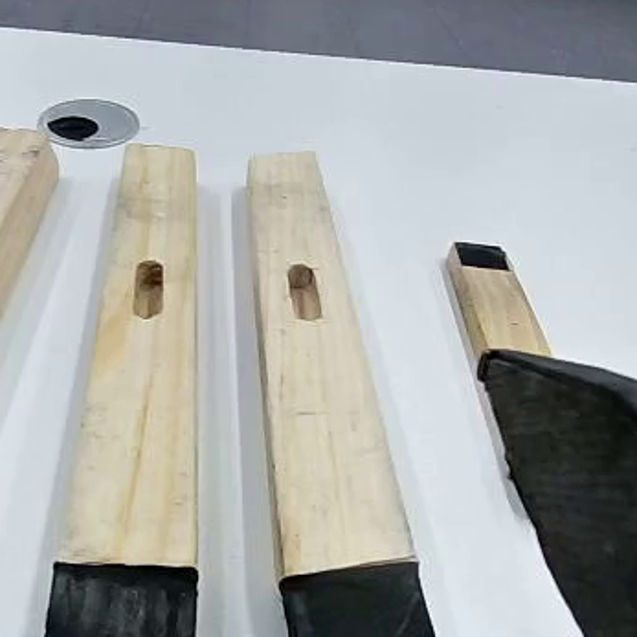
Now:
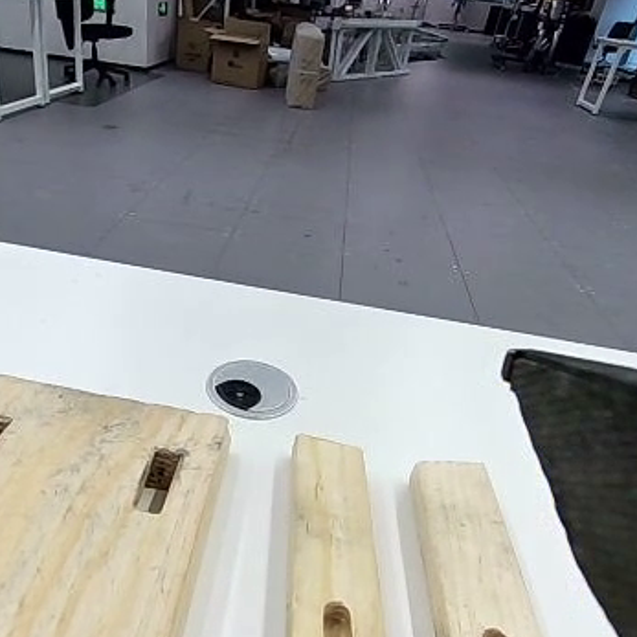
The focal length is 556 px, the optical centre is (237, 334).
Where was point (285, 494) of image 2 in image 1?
[118, 204]
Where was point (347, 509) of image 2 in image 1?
[170, 195]
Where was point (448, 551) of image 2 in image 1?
[268, 218]
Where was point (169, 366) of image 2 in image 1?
out of view
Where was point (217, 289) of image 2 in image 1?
[53, 40]
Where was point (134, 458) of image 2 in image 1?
out of view
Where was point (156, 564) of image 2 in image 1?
out of view
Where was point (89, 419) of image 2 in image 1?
out of view
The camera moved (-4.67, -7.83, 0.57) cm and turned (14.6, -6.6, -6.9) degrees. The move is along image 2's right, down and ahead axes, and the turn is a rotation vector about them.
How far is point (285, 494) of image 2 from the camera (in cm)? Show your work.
Same point in image 1: (118, 204)
Lens distortion: small
Corrected for the turn = (118, 204) rotated by (-14.6, 6.6, 6.9) degrees = (194, 340)
Shift in y = 340 − 494 = -154 px
Pixels from centre = 340 − 334 = 6 px
Depth = (focal length × move down − pixels from centre × move ahead) / shift = (556 × (-7.83) − 6 × 0.57) / (-154) = (-4353.48 − 3.42) / (-154) = -4356.9 / (-154) = 28.3 cm
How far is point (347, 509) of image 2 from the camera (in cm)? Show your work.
Same point in image 1: (170, 195)
Lens distortion: small
Corrected for the turn = (170, 195) rotated by (-14.6, 6.6, 6.9) degrees = (244, 337)
Shift in y = 337 − 509 = -172 px
Pixels from centre = 337 − 334 = 3 px
Depth = (focal length × move down − pixels from centre × move ahead) / shift = (556 × (-7.83) − 3 × 0.57) / (-172) = (-4353.48 − 1.71) / (-172) = -4355.19 / (-172) = 25.3 cm
